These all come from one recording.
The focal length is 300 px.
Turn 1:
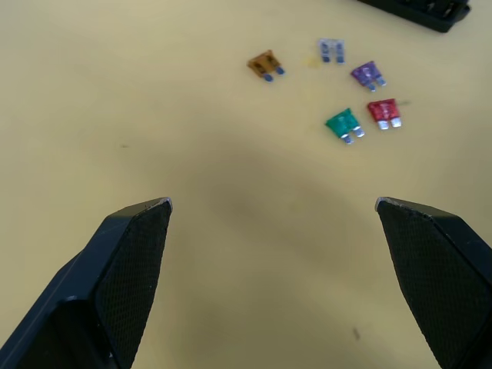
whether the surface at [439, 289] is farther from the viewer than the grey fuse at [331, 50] No.
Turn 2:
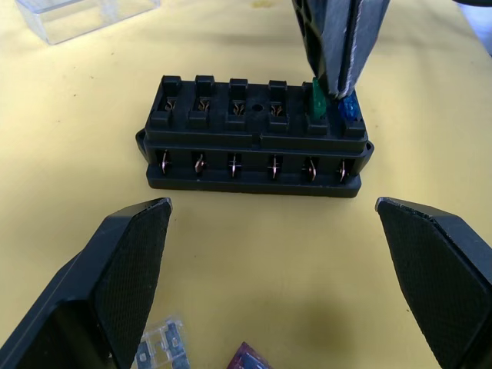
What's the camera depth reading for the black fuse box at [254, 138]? Around 124 millimeters.
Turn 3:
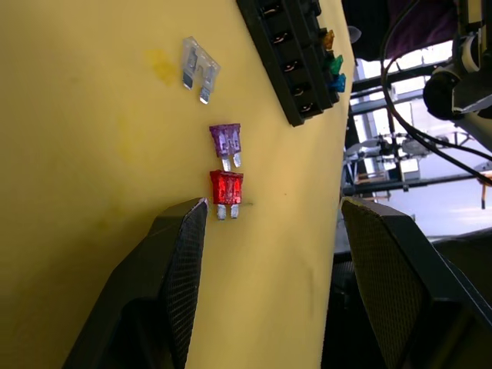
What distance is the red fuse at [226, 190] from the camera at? Around 115 millimeters.
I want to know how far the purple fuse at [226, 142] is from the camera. Around 122 millimeters.
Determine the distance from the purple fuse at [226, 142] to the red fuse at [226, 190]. Around 20 millimeters.
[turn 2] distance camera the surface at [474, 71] Around 205 millimeters.
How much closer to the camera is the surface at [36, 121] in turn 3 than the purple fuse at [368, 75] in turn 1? 138 millimeters.
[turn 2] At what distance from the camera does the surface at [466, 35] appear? Around 234 millimeters.
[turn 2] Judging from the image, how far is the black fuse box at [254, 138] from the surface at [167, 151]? Around 36 millimeters.
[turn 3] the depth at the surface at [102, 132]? Around 75 millimeters.
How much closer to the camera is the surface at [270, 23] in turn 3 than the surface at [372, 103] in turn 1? 28 millimeters.
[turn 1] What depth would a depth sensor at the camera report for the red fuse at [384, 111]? Around 188 millimeters.
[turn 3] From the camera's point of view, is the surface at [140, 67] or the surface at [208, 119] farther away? The surface at [208, 119].
